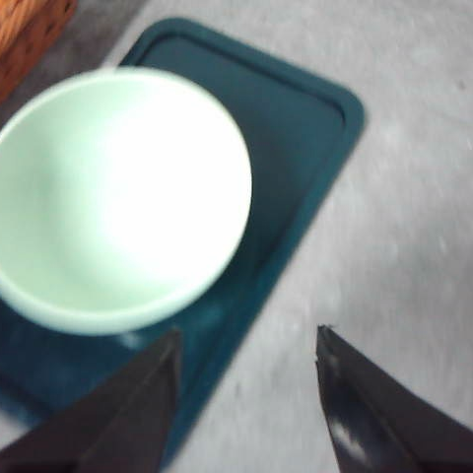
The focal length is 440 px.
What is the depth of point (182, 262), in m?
0.254
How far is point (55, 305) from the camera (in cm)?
20.6
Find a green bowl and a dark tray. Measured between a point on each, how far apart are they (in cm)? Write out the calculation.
Green bowl: pixel (112, 192), depth ≈ 26.7 cm
Dark tray: pixel (301, 122), depth ≈ 28.4 cm
Gap in the image plane ≈ 12.4 cm
Depth gap = 28.4 − 26.7 = 1.7 cm
Straight-line distance = √(gap in the image plane² + depth gap²) = √(12.4² + 1.7²) = 12.5 cm
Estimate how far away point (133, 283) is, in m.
0.248
